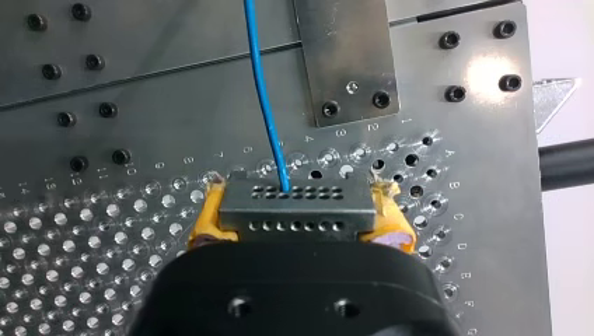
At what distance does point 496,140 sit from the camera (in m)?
0.264

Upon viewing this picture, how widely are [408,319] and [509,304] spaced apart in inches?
10.47

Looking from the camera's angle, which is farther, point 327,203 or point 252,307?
point 327,203

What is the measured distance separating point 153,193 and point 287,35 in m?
0.136

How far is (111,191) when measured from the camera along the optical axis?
0.286 meters

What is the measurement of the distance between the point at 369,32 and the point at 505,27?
0.253 feet

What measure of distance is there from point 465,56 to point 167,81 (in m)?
0.182

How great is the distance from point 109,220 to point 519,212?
274 millimetres

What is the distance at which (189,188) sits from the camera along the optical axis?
0.281 metres

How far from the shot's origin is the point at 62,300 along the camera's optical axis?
308 millimetres

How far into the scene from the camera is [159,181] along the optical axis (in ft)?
0.923

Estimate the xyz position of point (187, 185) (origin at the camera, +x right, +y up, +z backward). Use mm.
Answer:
(-74, -4, -280)

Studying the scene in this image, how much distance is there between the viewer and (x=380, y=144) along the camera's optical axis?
265 mm

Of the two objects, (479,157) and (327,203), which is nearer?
(327,203)

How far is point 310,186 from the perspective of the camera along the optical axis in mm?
122

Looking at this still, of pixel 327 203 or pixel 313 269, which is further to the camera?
pixel 327 203

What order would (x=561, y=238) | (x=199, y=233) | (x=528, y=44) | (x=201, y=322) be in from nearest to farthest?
1. (x=201, y=322)
2. (x=199, y=233)
3. (x=528, y=44)
4. (x=561, y=238)

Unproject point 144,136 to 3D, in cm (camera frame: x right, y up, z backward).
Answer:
(-10.0, 2.8, -27.6)

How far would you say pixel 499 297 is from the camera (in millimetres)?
294

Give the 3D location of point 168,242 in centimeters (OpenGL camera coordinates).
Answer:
(-8.9, -4.3, -29.0)

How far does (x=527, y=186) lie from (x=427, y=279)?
224mm

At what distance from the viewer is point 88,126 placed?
0.278m

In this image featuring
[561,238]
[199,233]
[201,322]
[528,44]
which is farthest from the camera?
[561,238]
